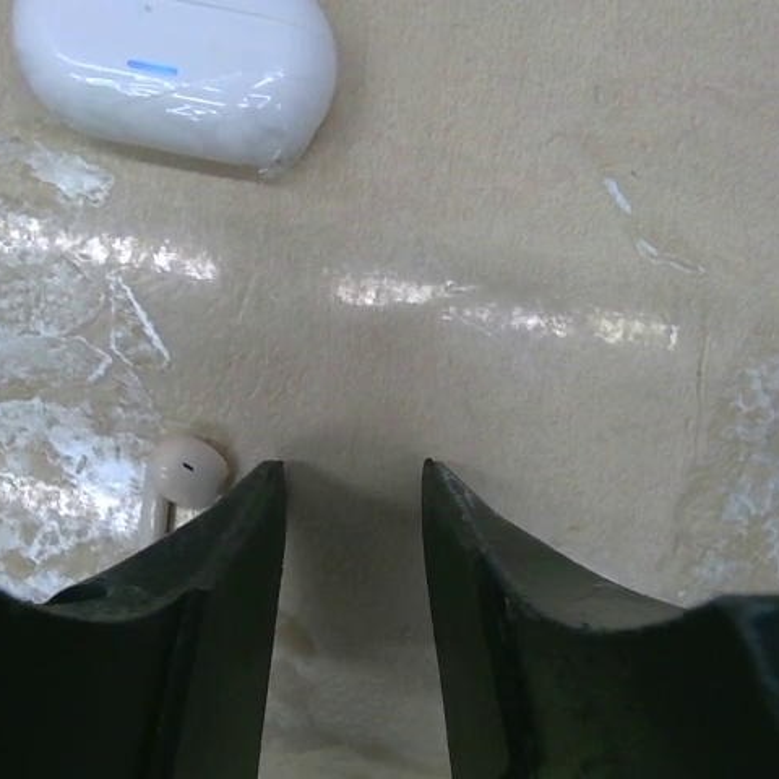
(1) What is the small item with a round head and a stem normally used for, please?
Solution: Listening to audio
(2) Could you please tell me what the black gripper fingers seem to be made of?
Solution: They seem to be made of hard black plastic.
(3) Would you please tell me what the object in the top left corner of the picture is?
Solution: A white earbud charging case
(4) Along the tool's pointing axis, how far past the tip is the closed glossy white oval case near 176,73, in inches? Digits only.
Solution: 1.8
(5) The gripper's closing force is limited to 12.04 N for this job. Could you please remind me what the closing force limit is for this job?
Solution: The closing force limit is 12.04 N.
